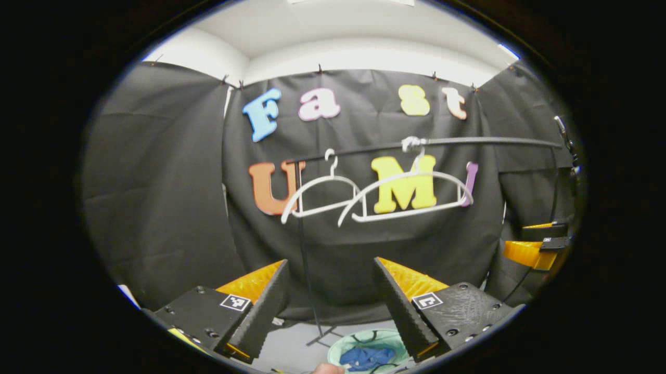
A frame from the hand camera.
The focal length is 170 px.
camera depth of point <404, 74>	730 millimetres
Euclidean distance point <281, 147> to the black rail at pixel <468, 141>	773 millimetres
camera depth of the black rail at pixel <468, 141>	239 millimetres
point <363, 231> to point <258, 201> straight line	547 millimetres
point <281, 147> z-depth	785 millimetres
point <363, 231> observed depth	764 millimetres
